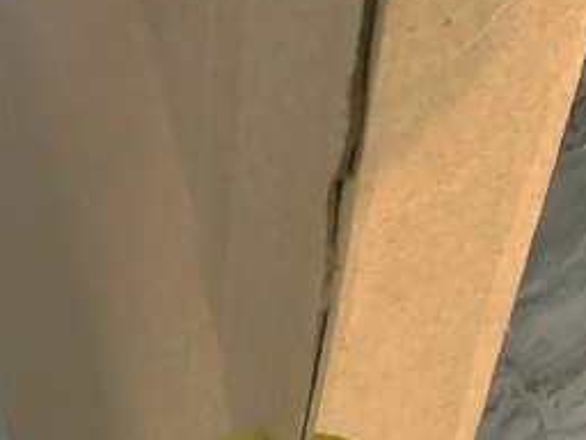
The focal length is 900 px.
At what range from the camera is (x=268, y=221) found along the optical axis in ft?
0.302

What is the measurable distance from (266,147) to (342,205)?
14 millimetres

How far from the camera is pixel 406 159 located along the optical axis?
0.084m

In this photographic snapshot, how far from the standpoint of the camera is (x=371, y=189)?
8.4cm

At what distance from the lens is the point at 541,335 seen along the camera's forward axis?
7.24 inches

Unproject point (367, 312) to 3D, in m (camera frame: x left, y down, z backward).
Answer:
(-0.008, 0.009, -0.094)

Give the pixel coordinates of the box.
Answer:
(209, 14)

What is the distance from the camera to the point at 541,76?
0.086 metres

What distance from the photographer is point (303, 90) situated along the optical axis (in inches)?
3.28

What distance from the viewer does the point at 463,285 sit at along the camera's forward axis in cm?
9.8

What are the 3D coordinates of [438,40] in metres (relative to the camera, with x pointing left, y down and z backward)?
(-0.013, -0.016, -0.078)

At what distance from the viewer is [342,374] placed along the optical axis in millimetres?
98

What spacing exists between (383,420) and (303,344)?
24 mm

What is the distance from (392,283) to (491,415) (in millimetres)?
111

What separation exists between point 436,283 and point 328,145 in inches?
0.93
